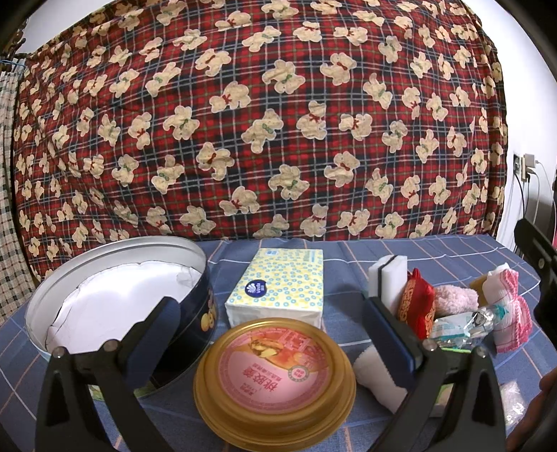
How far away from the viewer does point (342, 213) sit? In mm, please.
The depth is 456 mm.
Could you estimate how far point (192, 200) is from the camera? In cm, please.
41.5 cm.
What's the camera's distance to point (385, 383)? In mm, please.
121 mm.
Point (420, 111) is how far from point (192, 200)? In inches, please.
Roughly 21.7 in.
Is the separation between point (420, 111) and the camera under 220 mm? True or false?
false
